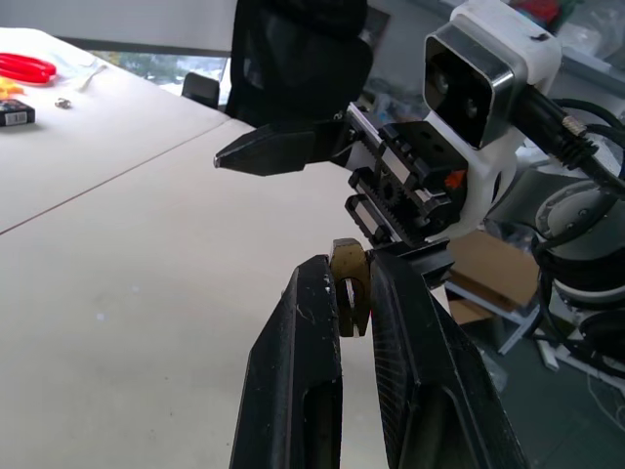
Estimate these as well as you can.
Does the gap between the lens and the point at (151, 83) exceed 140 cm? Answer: no
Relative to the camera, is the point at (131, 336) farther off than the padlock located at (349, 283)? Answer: yes
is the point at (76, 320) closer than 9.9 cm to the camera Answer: no
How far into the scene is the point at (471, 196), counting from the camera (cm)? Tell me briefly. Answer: About 17.9 cm.
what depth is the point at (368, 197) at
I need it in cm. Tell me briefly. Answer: Depth: 19.1 cm.
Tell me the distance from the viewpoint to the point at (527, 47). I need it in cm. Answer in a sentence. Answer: The point at (527, 47) sits about 13.2 cm away.
